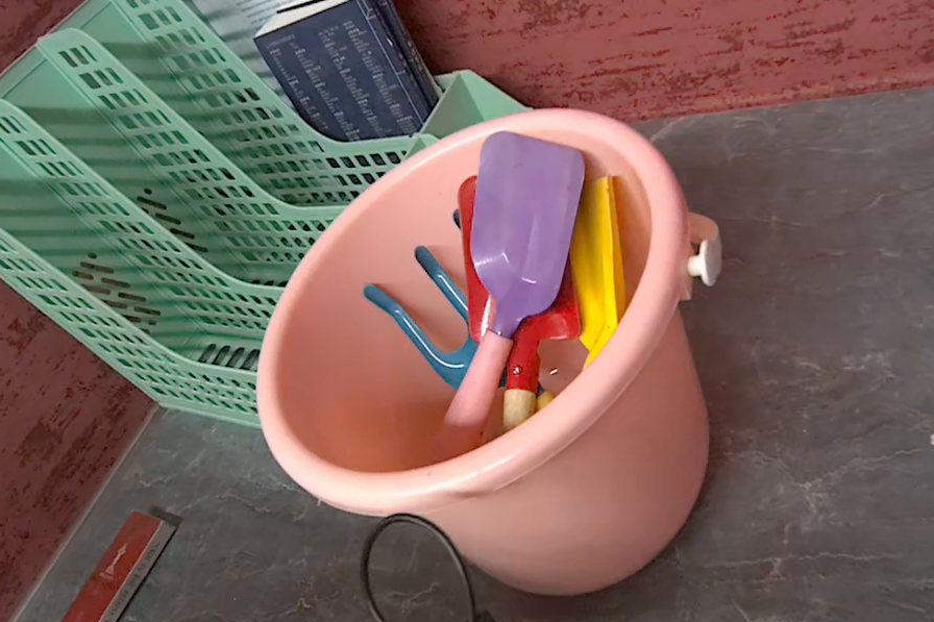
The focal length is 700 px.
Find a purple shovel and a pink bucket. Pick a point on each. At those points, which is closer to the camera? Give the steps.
Purple shovel: at (533, 173), depth ≈ 37.1 cm
Pink bucket: at (567, 499), depth ≈ 29.3 cm
Compare the depths: 29.3 < 37.1
Closer to the camera: pink bucket
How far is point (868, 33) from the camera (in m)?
0.537
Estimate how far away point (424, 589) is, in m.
0.454
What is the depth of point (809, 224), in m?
0.495
